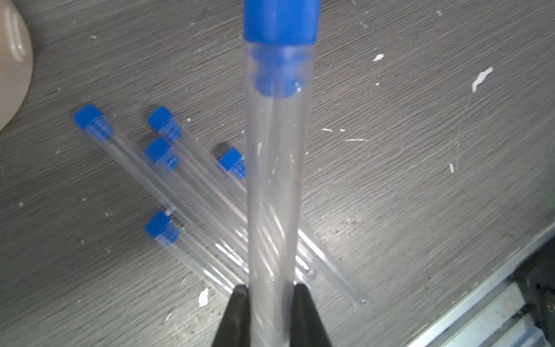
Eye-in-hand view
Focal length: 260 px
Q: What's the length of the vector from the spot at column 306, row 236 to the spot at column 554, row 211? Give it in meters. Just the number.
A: 0.265
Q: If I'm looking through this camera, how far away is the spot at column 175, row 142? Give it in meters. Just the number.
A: 0.179
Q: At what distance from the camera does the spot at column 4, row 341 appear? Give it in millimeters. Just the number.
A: 157
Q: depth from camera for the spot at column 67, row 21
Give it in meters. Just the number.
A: 0.163
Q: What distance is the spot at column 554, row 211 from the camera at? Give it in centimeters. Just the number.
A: 28.5
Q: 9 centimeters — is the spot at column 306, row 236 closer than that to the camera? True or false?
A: false
